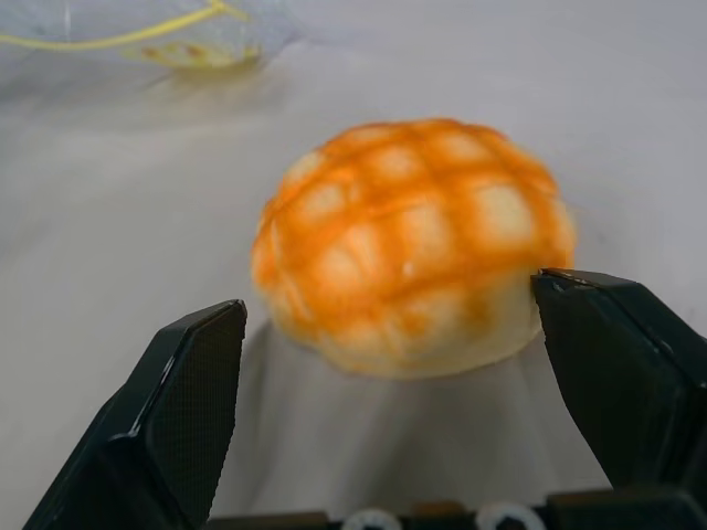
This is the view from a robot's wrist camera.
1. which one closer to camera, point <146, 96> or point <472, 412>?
Point <472, 412>
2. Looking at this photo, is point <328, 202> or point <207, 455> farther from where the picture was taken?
Point <328, 202>
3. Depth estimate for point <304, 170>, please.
0.115 metres
